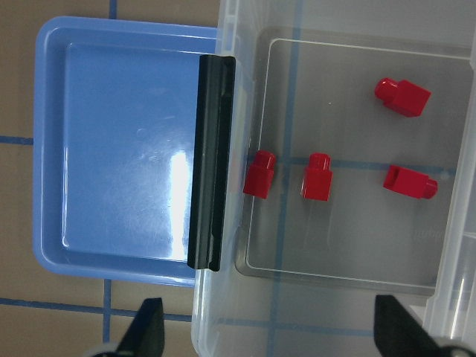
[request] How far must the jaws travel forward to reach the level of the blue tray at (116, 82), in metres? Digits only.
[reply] 0.308
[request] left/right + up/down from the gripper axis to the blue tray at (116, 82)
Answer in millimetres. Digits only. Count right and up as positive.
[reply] -176, 151
